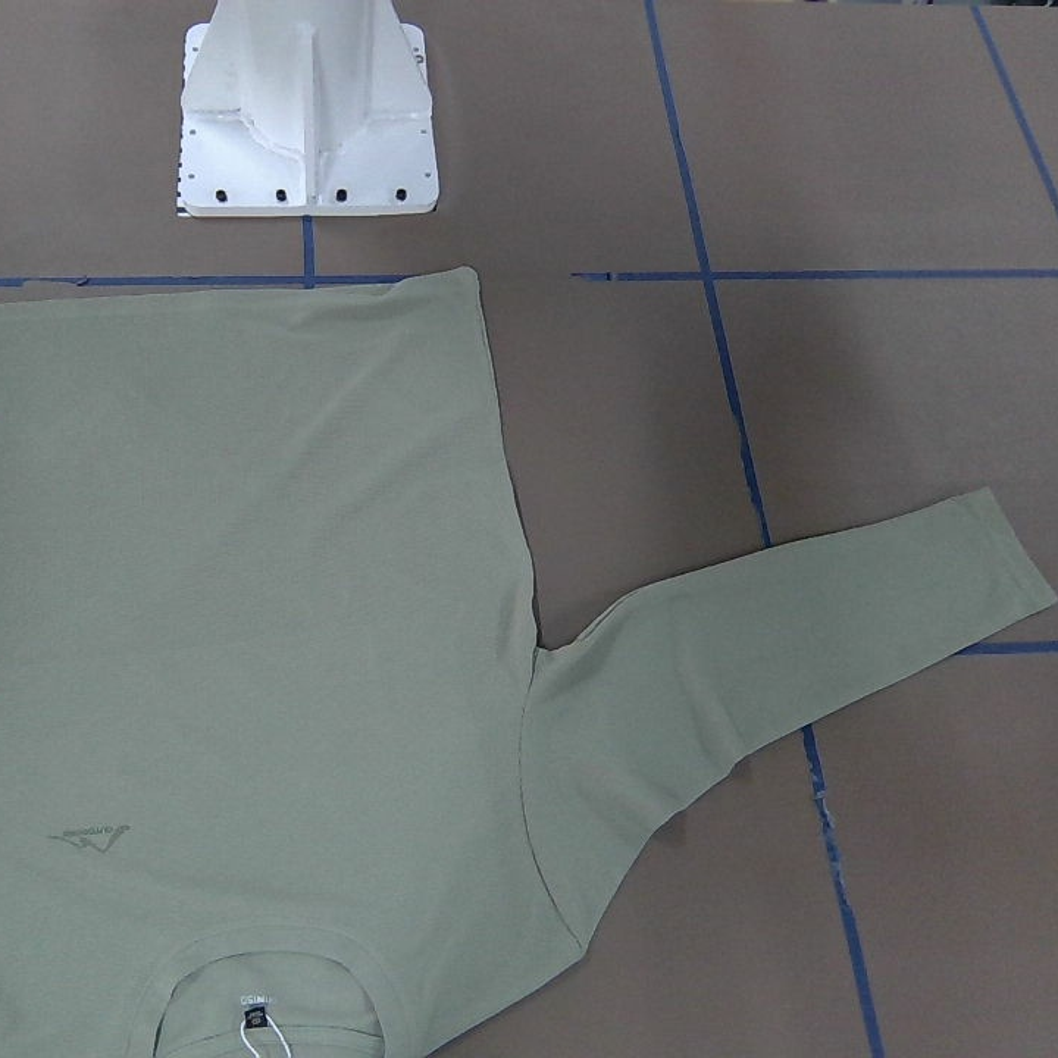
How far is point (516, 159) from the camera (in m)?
1.07
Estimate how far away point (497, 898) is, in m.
0.76
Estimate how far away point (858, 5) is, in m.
1.19
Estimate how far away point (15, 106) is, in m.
1.07
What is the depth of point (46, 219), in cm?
101.5
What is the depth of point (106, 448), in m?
0.91
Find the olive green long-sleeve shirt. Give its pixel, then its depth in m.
(244, 701), 0.814 m
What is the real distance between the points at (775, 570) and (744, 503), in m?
0.07
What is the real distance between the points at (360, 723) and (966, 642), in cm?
52.0
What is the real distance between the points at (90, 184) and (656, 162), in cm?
59.1
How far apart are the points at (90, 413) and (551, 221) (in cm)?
50.3
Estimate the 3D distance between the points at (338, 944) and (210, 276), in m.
0.63
